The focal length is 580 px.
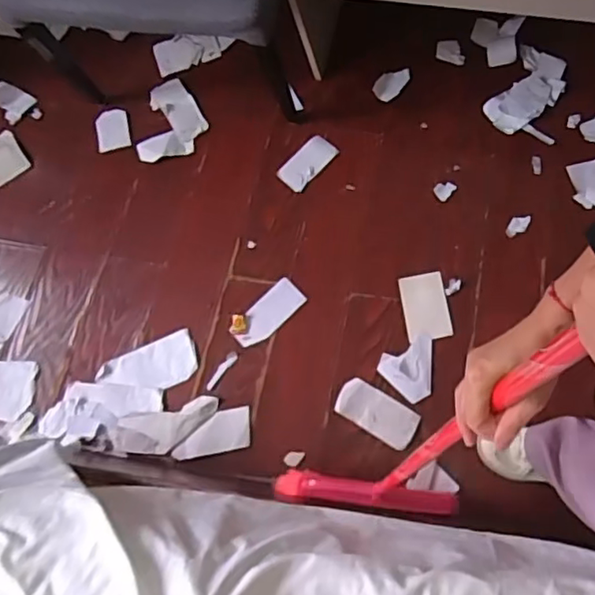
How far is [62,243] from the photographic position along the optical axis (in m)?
1.58

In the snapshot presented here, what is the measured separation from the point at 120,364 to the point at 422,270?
27.48 inches

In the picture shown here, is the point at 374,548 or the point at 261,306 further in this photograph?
the point at 261,306

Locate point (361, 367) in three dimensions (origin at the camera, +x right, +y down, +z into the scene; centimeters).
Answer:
(15.4, 14.4, 137.5)

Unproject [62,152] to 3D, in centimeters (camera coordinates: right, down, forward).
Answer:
(-59.6, -40.0, 164.9)

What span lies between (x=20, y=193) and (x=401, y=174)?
0.97 metres

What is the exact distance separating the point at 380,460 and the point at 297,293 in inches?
15.84

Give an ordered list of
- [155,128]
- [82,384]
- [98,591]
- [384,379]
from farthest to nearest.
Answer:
[155,128] → [82,384] → [384,379] → [98,591]

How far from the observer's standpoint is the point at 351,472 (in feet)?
4.38

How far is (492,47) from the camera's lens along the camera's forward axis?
140.5 centimetres

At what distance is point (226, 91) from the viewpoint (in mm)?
1569

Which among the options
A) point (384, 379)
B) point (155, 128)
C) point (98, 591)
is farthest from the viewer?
point (155, 128)

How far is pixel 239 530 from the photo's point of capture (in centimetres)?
99.5

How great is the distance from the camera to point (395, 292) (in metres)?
1.37

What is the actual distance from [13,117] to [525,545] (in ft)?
5.19

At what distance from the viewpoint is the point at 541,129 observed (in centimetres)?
135.1

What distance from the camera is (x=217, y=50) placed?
1598mm

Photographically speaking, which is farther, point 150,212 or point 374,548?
point 150,212

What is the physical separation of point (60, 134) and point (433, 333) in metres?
1.12

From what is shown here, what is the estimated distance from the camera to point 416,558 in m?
0.92

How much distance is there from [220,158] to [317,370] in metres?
0.60

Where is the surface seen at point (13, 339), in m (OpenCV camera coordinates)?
(-0.612, 0.062, 1.552)

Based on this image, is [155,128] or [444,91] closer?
[444,91]
